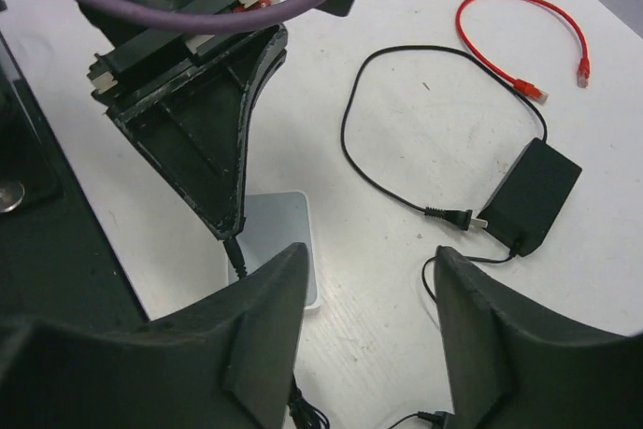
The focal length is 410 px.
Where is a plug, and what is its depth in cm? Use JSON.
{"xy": [459, 218], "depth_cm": 36.5}
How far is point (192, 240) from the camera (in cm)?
33.7
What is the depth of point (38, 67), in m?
0.39
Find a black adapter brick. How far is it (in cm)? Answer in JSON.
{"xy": [520, 211], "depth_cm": 36.3}
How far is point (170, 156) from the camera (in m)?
0.21
